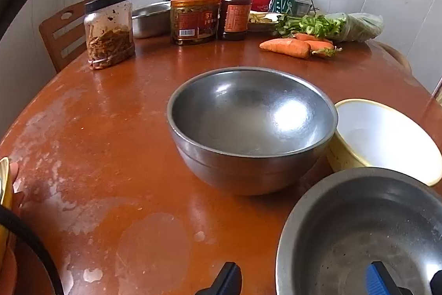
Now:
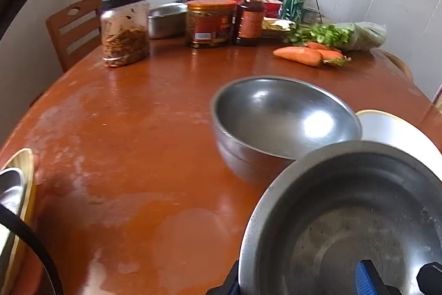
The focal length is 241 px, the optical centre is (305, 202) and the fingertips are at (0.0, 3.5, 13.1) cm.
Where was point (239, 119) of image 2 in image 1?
[203, 115]
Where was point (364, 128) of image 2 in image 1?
[342, 116]
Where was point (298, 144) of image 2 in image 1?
[271, 139]
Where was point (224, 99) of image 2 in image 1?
[185, 94]
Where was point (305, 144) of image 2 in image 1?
[278, 138]
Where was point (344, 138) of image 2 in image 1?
[320, 129]
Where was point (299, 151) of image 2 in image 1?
[272, 146]
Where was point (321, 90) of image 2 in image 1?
[296, 78]
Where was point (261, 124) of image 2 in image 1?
[229, 119]
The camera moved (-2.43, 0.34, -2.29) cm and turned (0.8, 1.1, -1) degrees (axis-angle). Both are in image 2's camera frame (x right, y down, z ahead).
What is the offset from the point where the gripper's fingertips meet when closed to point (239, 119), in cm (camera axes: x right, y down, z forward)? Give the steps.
Same point in image 1: (203, 115)
Lens distortion: too large to triangulate
Depth by eye ≈ 18.5 cm
Right of the camera ≈ -5.5 cm
Down from the camera ≈ -6.8 cm
From the fingertips = (right, down, depth) - fingertips = (-5.5, -6.8, 18.5) - (0.0, 3.5, 13.1) = (-5.5, -10.3, 5.4) cm
Between the fingers? no
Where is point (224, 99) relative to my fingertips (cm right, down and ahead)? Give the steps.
Same point in image 1: (185, 94)
Lens distortion: too large to triangulate
Depth by eye ≈ 17.2 cm
Right of the camera ≈ -6.5 cm
Down from the camera ≈ -8.3 cm
From the fingertips = (right, down, depth) - fingertips = (-6.5, -8.3, 17.2) - (0.0, 3.5, 13.1) = (-6.5, -11.8, 4.1) cm
Between the fingers? no
